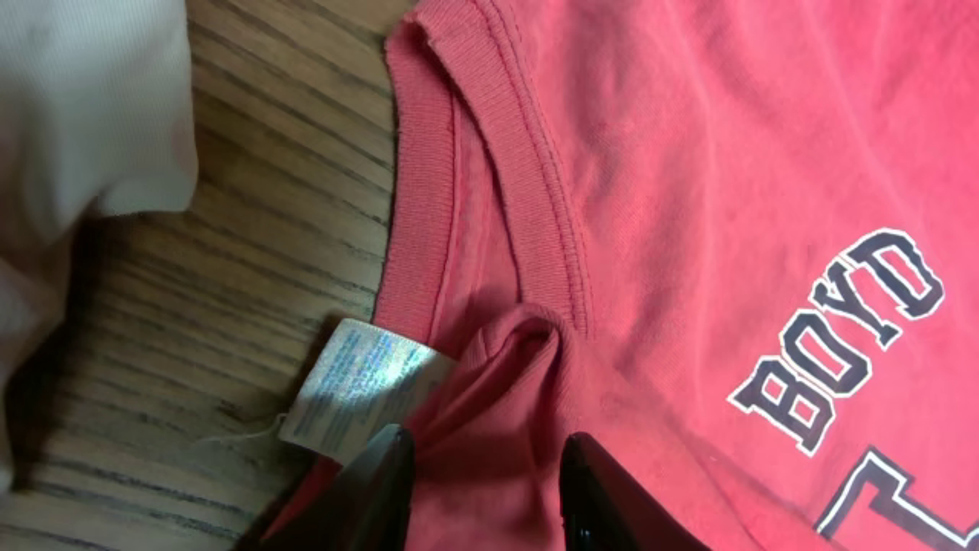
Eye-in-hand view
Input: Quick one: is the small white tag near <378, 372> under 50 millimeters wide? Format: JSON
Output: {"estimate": true}
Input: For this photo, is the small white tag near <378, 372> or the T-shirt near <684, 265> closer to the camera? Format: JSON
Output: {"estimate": "small white tag"}
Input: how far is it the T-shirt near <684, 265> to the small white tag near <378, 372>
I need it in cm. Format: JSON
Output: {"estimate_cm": 9.3}
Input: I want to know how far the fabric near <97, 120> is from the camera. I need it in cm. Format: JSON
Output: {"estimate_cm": 7.8}
